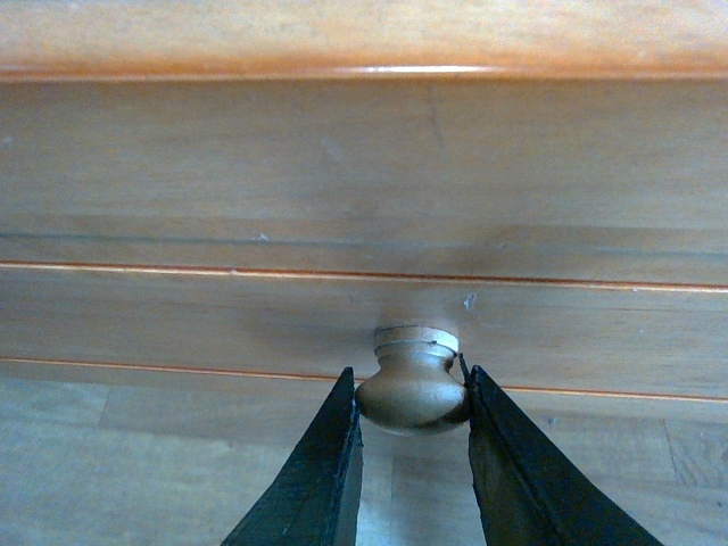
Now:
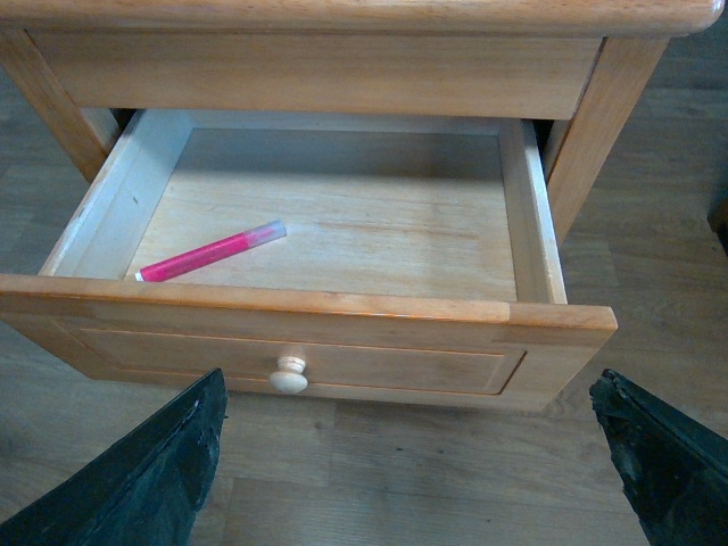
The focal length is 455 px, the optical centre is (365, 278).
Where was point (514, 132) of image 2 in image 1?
out of view
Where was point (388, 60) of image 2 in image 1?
out of view
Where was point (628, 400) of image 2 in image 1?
on the gripper
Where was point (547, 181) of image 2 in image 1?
out of view
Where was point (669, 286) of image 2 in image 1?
out of view
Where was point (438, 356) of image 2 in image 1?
out of view
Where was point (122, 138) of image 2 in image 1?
out of view
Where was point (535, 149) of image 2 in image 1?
out of view
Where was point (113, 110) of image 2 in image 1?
out of view
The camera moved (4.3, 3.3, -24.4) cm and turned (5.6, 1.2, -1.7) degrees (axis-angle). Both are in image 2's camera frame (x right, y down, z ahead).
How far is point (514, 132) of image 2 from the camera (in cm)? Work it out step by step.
Match in image 1: out of view, so can't triangulate
Depth by eye ≈ 39.6 cm
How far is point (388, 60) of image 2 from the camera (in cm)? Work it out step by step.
Match in image 1: out of view, so can't triangulate
Depth by eye ≈ 29.3 cm
